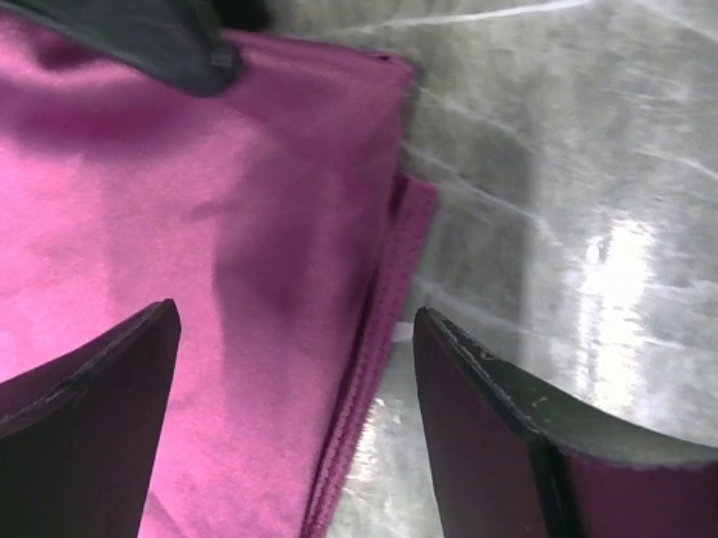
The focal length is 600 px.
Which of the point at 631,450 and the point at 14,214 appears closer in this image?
the point at 631,450

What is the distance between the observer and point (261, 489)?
0.594ft

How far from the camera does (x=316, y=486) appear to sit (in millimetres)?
179

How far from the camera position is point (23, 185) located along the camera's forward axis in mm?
175

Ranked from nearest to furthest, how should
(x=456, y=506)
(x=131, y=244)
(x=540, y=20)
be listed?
(x=456, y=506), (x=540, y=20), (x=131, y=244)

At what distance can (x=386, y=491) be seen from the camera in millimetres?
176

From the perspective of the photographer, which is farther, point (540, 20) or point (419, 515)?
point (419, 515)

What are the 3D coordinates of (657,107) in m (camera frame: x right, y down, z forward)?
(0.070, -0.038, 0.143)

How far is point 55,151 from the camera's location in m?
0.170

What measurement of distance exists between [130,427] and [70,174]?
0.309ft

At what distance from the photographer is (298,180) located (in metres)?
0.159

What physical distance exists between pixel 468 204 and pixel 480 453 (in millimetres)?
79

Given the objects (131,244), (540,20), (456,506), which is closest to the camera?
(456,506)

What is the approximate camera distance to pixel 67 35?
12.4cm

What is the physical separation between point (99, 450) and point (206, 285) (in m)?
0.079

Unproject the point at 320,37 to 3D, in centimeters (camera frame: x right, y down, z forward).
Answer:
(-1.0, -6.1, 15.4)

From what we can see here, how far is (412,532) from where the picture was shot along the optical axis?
0.580ft

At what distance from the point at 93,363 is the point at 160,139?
0.274 feet

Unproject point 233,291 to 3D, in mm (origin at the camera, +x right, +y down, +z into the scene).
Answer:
(-36, 6, 169)

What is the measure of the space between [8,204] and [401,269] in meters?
0.123

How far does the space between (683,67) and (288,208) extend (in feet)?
0.330

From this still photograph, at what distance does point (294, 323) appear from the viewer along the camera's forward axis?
16.7 cm

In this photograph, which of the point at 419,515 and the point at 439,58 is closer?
the point at 439,58
